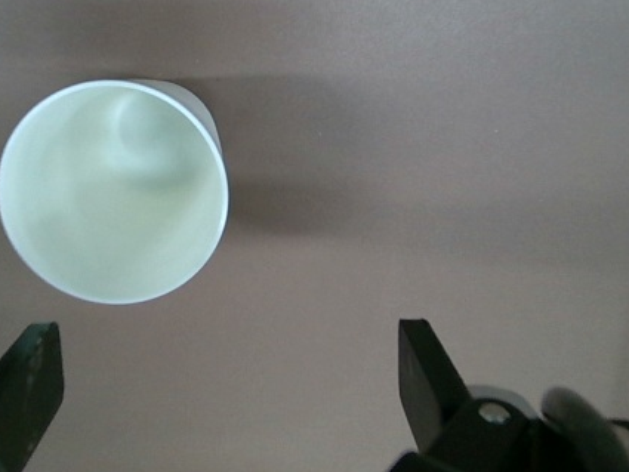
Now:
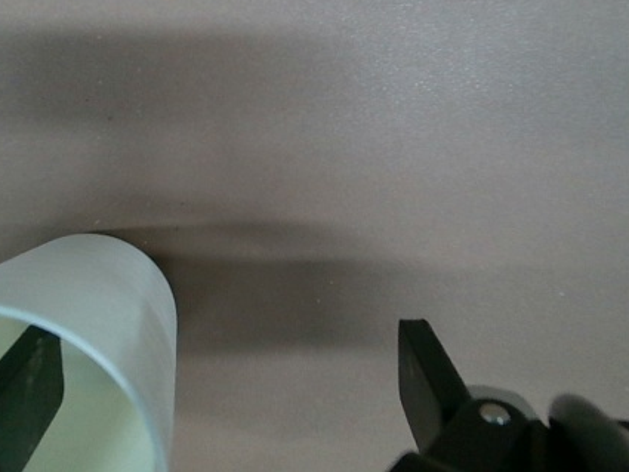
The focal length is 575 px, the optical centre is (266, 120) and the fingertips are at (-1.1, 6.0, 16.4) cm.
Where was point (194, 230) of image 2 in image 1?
[231, 79]
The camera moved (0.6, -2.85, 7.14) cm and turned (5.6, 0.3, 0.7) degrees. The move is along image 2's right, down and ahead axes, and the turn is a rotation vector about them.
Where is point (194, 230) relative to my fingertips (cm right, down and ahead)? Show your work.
Match in image 1: (231, 79)
Lens distortion: small
Corrected for the turn = (231, 79) rotated by (-5.6, -0.3, -0.7) degrees = (228, 136)
Disparity in y = 136 - 230 = -94 px
Pixels from centre = 136 - 120 = 16 px
Depth = (focal length · move down - pixels from centre · move ahead) / disparity = (575 · (-2.85) - 16 · 7.14) / (-94) = (-1638.75 - 114.24) / (-94) = -1752.99 / (-94) = 18.6 cm
Right of the camera = (x - centre x) · depth / focal length = (194 - 266) · 18.6 / 575 = -2.3 cm
Down from the camera = (y - centre y) · depth / focal length = (230 - 120) · 18.6 / 575 = 3.6 cm
Offset = (right, down, depth) - fingertips = (-2.3, 3.6, 18.6) - (-1.1, 6.0, 16.4) = (-1.2, -2.4, 2.2) cm
Would closing now pinch that exact spot? no
